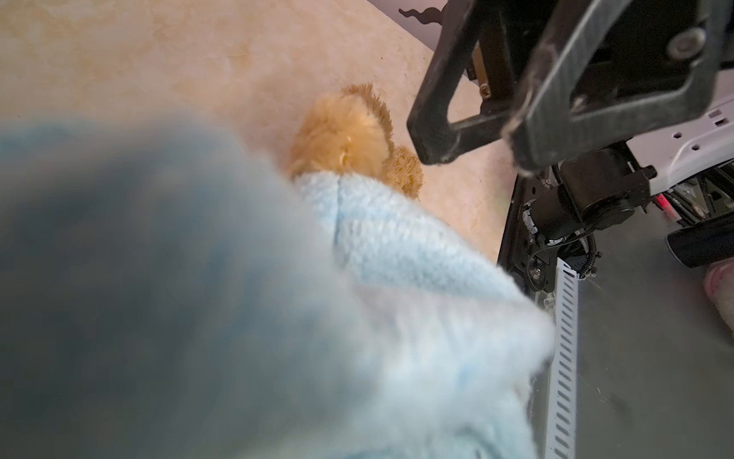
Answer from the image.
Check whether point [425, 103] lies at a greater depth than point [65, 48]. -> No
Compare the depth of point [206, 102] and point [460, 35]; which is closer to the camera? -> Point [460, 35]
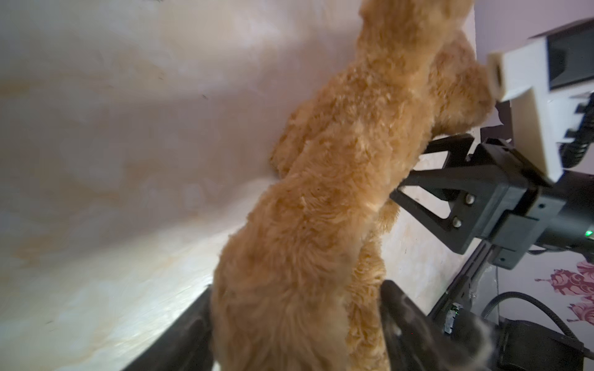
Compare the depth of point [240, 167] and point [365, 134]; which is closer to the camera? -> Point [365, 134]
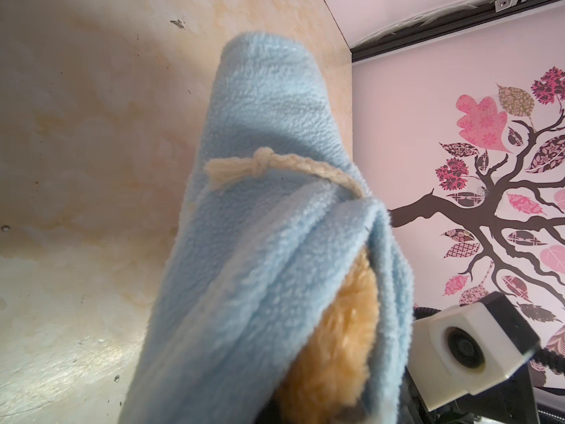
Compare the depth of point [56, 326] and point [444, 101]; which is closer to the camera? -> Point [56, 326]
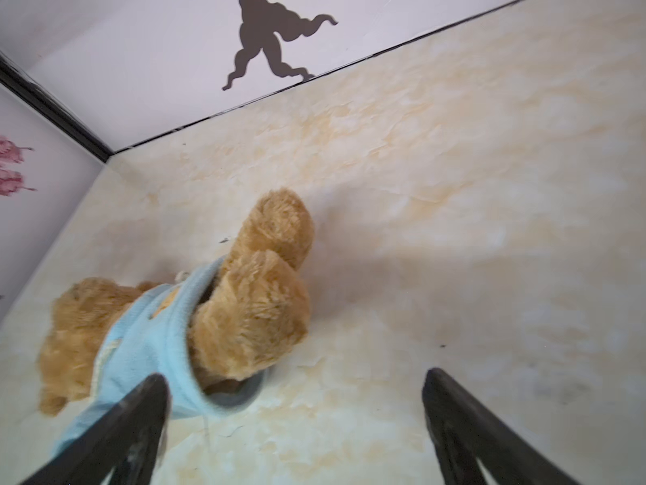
Compare the depth of point [137, 352] and point [281, 395]; which is closer to the camera? -> Point [137, 352]
